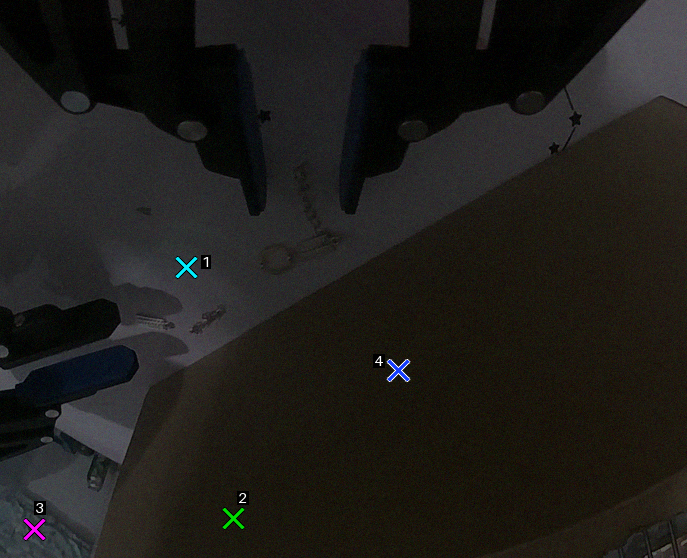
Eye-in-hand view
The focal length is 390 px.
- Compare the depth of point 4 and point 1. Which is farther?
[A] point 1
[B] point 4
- A
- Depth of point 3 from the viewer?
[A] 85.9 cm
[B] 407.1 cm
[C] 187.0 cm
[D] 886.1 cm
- A
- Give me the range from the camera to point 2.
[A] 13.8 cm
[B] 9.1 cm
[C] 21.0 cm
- B
